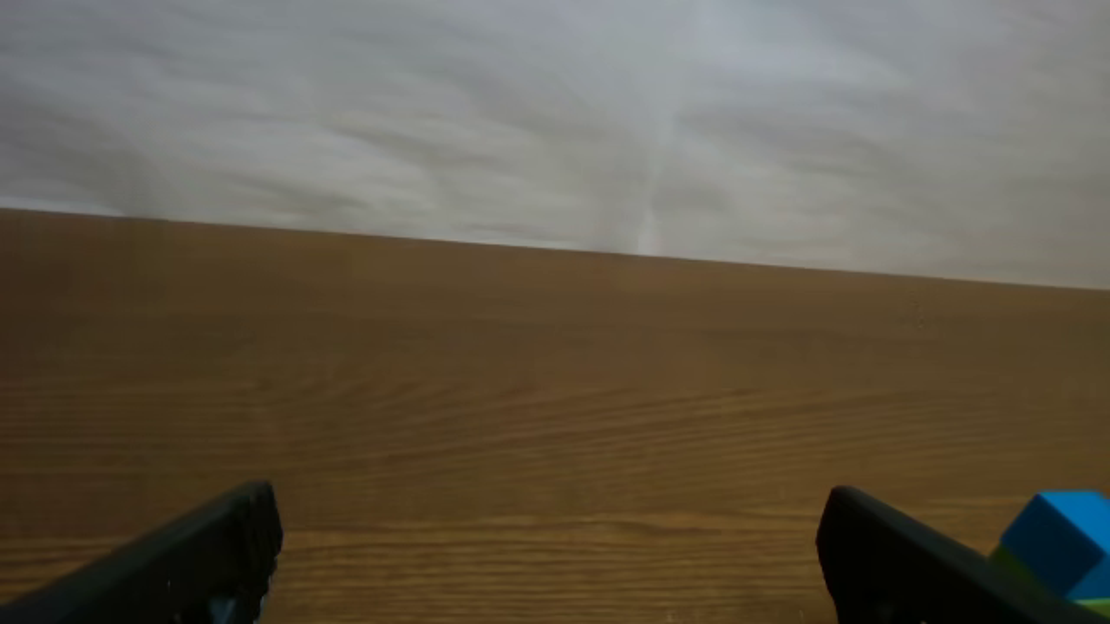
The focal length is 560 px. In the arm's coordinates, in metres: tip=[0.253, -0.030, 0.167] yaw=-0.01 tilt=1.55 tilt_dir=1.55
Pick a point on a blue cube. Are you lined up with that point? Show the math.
Blue cube: at (1060, 533)
Spot straight below the gripper: below the picture
Gap right in the picture ≈ 0.203 m
Gap up in the picture ≈ 0.091 m
Picture right, in the arm's axes = (cos(yaw), sin(yaw)) = (cos(-0.01), sin(-0.01)) = (1.000, -0.010)
Picture up, in the arm's axes = (-sin(yaw), cos(yaw)) = (0.010, 1.000)
Move = gap right × picture right + gap up × picture up = 0.203 × (1.000, -0.010) + 0.091 × (0.010, 1.000) = (0.204, 0.089) m
Goal = tip + move = (0.253, -0.030) + (0.204, 0.089) = (0.457, 0.059) m
Distance to move = √(0.204² + 0.089²) = 0.223 m
Lined up (within 0.02 m)? 0.223 ≥ 0.02, so no
